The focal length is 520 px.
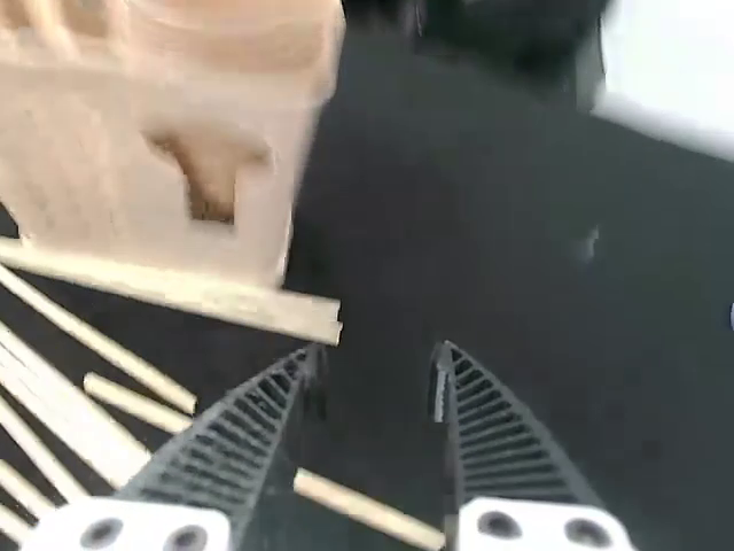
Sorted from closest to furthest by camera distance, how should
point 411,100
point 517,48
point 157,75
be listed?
1. point 157,75
2. point 411,100
3. point 517,48

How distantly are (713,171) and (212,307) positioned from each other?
0.402 m

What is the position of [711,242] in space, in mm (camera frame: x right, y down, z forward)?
(259, -19, 385)

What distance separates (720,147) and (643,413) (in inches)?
10.21

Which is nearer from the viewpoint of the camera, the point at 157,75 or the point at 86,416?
the point at 157,75

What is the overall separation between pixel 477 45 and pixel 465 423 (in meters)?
1.238

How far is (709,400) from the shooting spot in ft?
1.070

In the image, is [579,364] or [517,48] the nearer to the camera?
[579,364]

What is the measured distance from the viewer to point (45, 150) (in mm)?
215

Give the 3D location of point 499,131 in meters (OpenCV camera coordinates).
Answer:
(0.106, -0.104, 0.396)

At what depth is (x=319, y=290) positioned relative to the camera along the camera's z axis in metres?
0.311

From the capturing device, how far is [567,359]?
0.321 m

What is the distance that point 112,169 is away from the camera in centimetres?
22.4

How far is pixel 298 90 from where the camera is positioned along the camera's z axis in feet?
0.595

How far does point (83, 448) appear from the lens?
0.251 metres

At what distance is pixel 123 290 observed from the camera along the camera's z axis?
0.948ft

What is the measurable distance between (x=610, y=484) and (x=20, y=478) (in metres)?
0.302
